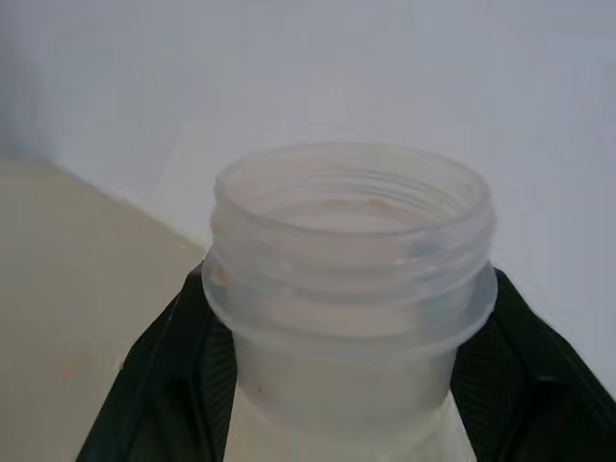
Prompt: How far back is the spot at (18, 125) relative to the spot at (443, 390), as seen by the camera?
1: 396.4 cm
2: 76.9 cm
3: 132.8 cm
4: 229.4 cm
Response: 2

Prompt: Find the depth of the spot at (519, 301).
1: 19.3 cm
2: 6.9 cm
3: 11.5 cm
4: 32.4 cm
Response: 2

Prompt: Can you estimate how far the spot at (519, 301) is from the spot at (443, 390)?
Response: 2.3 cm

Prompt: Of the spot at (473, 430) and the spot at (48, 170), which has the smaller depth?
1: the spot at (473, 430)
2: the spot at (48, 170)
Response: 1

